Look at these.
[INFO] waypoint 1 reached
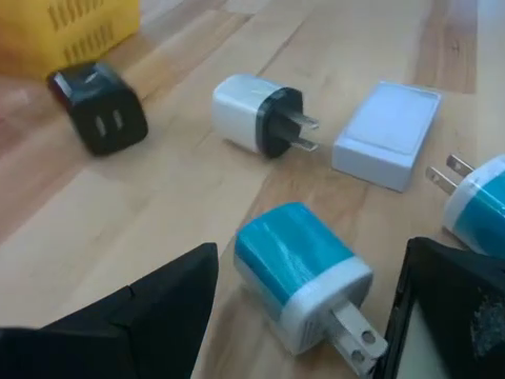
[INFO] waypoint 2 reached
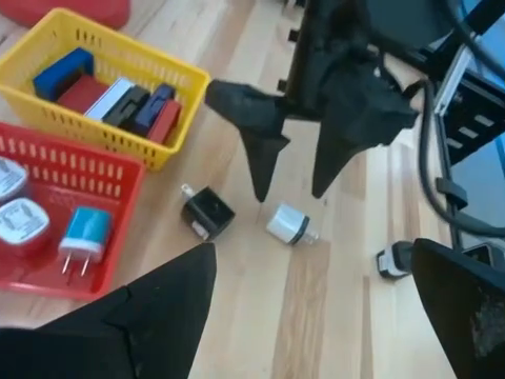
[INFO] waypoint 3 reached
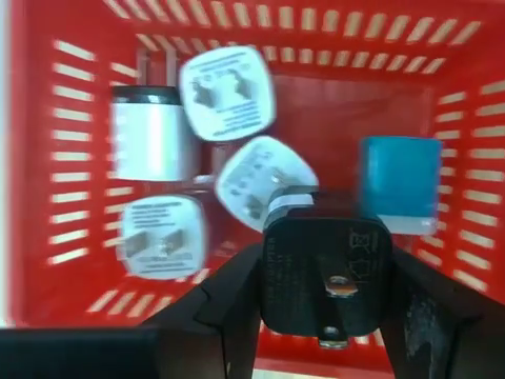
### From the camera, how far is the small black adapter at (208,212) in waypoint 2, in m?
0.311 m

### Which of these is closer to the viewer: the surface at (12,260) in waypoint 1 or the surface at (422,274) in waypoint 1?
the surface at (422,274) in waypoint 1

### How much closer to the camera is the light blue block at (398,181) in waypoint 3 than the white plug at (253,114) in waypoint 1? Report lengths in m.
0.043 m

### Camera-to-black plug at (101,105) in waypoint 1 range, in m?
0.170 m

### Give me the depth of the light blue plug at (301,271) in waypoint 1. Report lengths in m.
0.099 m

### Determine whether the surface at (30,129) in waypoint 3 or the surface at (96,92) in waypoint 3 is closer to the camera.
the surface at (30,129) in waypoint 3

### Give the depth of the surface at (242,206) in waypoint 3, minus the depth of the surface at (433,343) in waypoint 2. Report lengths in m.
-0.235 m

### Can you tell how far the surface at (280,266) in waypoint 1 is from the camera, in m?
0.101 m

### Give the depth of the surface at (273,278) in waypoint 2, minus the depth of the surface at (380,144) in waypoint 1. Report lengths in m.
0.181 m

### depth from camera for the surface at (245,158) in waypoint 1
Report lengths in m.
0.179 m

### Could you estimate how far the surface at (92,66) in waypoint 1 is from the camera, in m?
0.184 m

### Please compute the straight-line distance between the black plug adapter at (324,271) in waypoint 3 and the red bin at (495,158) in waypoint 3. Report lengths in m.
0.068 m

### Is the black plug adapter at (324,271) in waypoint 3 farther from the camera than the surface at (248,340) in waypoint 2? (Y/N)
N

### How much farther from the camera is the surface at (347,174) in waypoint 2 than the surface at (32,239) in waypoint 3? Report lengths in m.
0.328 m

